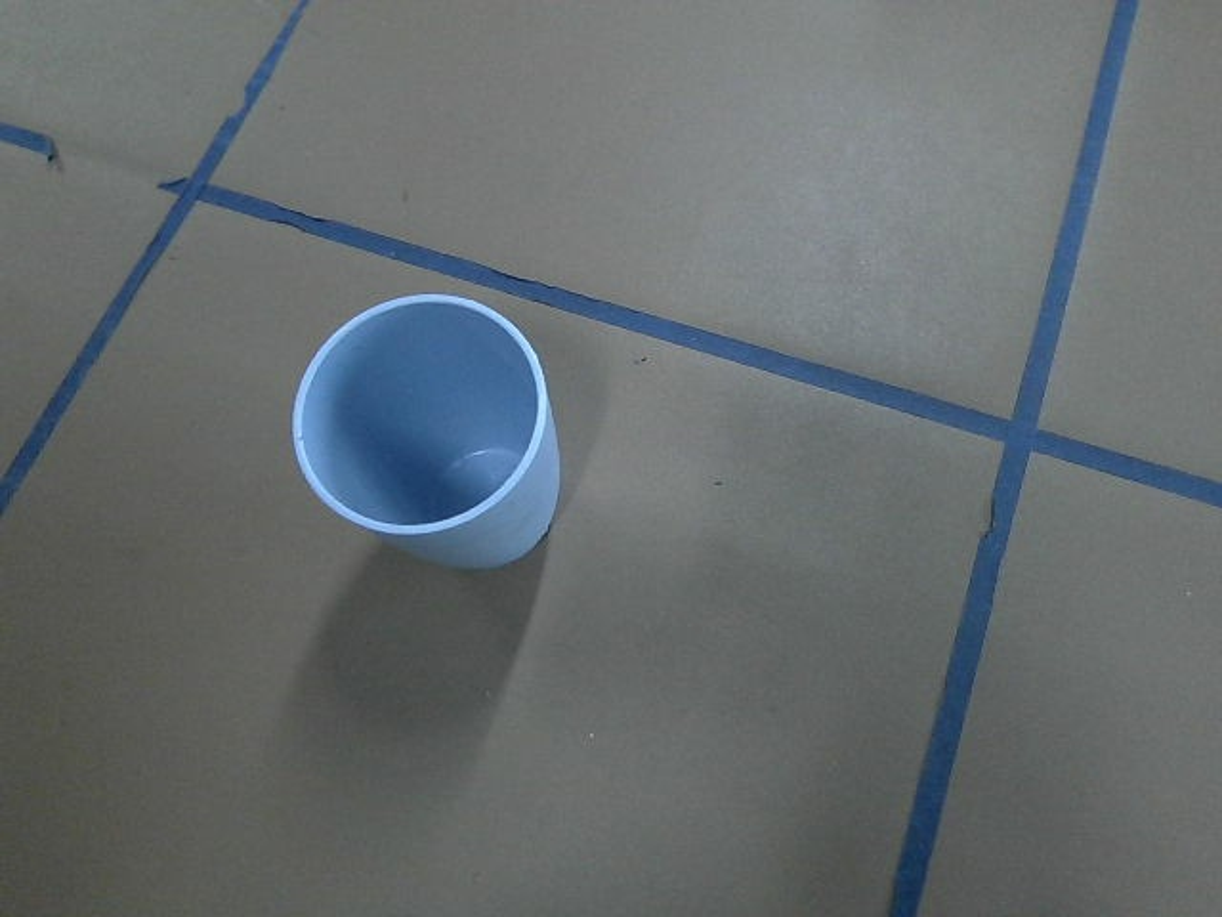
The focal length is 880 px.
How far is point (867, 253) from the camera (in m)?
0.395
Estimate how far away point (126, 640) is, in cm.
35.8
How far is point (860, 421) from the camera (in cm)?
36.8
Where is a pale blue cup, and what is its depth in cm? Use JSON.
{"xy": [422, 411], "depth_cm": 33.7}
